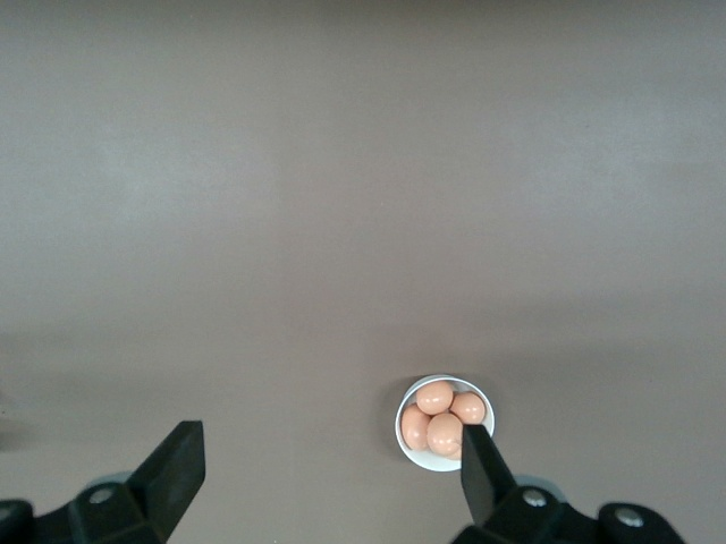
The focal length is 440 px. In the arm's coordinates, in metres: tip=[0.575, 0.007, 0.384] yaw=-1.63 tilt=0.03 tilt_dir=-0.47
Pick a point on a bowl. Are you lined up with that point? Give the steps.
Bowl: at (427, 459)
Spot straight below the gripper: (350, 293)
Error right in the picture ≈ 0.090 m
Error up in the picture ≈ -0.197 m
Picture right, in the arm's axes = (cos(yaw), sin(yaw)) = (cos(-1.63), sin(-1.63)) = (-0.059, -0.998)
Picture up, in the arm's axes = (-sin(yaw), cos(yaw)) = (0.998, -0.059)
Move = error right × picture right + error up × picture up = 0.090 × (-0.059, -0.998) + (-0.197) × (0.998, -0.059) = (-0.202, -0.078) m
Goal = tip + move = (0.575, 0.007) + (-0.202, -0.078) = (0.373, -0.071) m
Distance to move = √((-0.202)² + (-0.078)²) = 0.217 m
Lined up (within 0.02 m)? 0.217 ≥ 0.02, so no
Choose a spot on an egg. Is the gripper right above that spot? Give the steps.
Egg: at (435, 397)
Spot straight below the gripper: (350, 293)
Error right in the picture ≈ 0.097 m
Error up in the picture ≈ -0.117 m
Picture right, in the arm's axes = (cos(yaw), sin(yaw)) = (cos(-1.63), sin(-1.63)) = (-0.059, -0.998)
Picture up, in the arm's axes = (-sin(yaw), cos(yaw)) = (0.998, -0.059)
Move = error right × picture right + error up × picture up = 0.097 × (-0.059, -0.998) + (-0.117) × (0.998, -0.059) = (-0.122, -0.090) m
Goal = tip + move = (0.575, 0.007) + (-0.122, -0.090) = (0.453, -0.083) m
Distance to move = √((-0.122)² + (-0.090)²) = 0.152 m
Lined up (within 0.02 m)? 0.152 ≥ 0.02, so no
